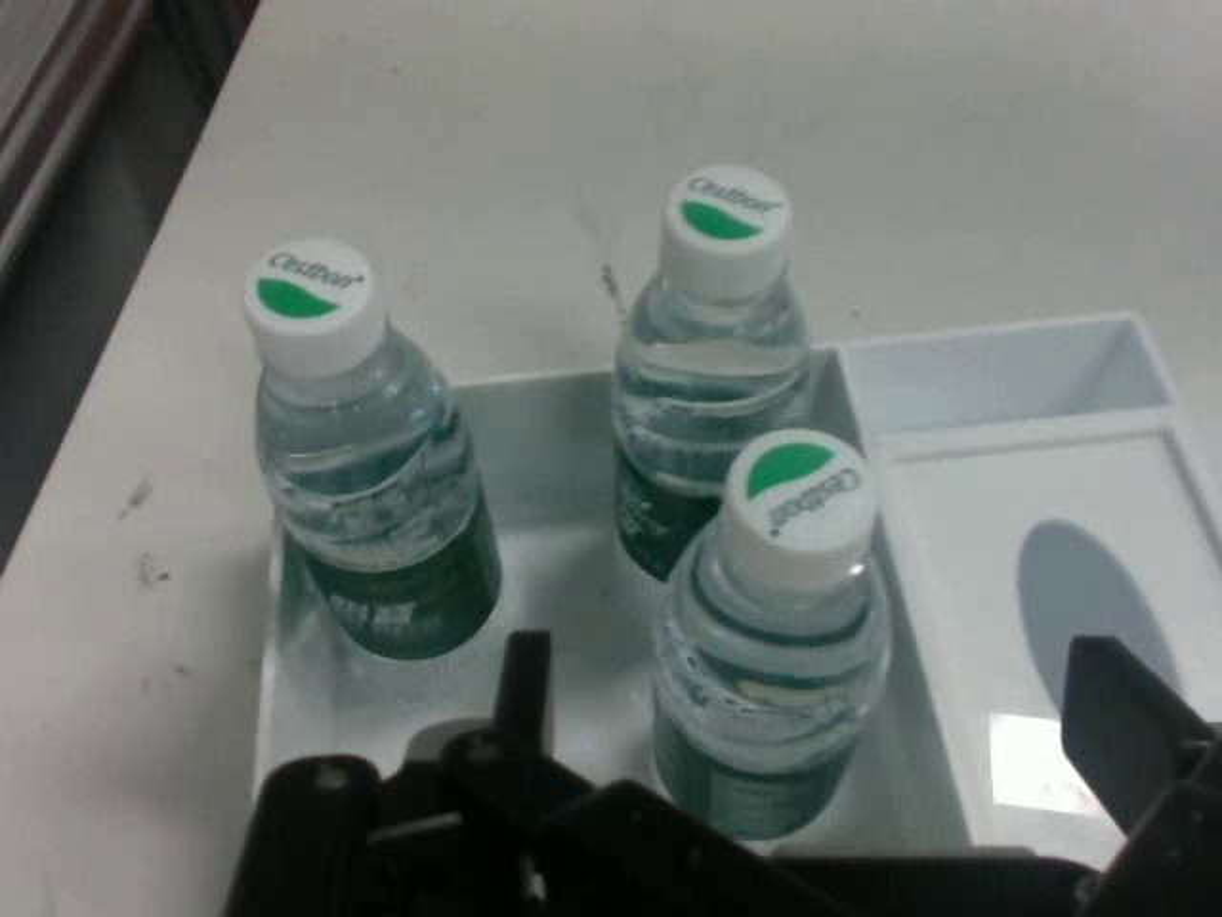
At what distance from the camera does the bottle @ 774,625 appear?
26 cm from the camera.
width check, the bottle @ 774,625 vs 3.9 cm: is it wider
yes
